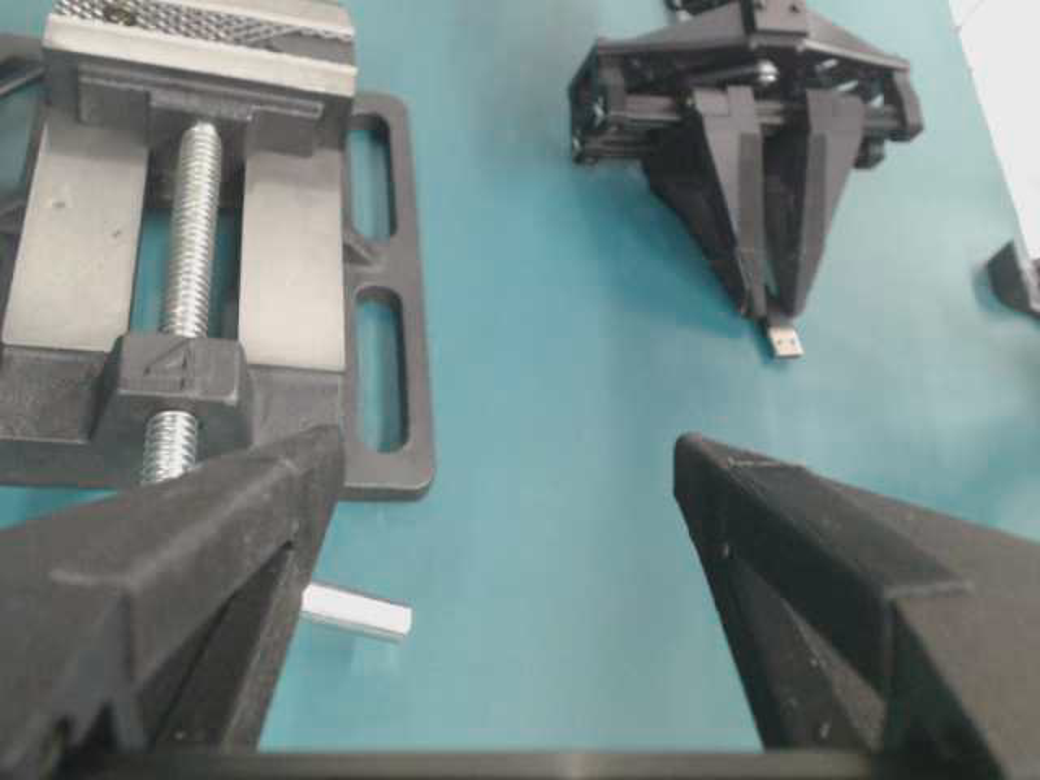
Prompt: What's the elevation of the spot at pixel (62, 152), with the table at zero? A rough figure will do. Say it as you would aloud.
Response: three centimetres

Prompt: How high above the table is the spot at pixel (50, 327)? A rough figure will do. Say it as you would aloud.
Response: three centimetres

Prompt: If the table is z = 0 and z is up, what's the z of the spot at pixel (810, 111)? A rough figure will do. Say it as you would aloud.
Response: seven centimetres

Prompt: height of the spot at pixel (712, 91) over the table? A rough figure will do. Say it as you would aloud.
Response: six centimetres

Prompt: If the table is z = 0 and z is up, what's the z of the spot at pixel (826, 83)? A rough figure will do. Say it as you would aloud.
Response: seven centimetres

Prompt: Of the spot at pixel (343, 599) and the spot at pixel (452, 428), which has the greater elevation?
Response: the spot at pixel (343, 599)

